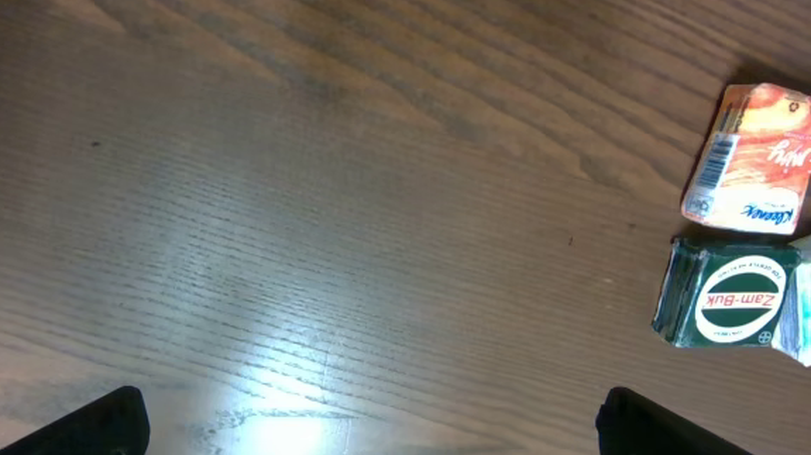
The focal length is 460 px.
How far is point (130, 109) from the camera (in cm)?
22.7
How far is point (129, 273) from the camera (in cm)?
25.2
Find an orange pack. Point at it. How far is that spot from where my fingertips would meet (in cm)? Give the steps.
Where the fingertips would meet: at (364, 415), depth ≈ 9.5 cm
Orange pack: at (758, 155), depth ≈ 23.4 cm
Forward = object depth − fingertip depth = 23.4 − 9.5 = 13.9 cm
Right of the fingertips ≈ 20.2 cm
Down from the fingertips ≈ -8.4 cm
Distance = √(forward² + right² + down²) = √(13.9² + 20.2² + (-8.4)²) = 25.9 cm
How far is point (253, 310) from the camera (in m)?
0.265
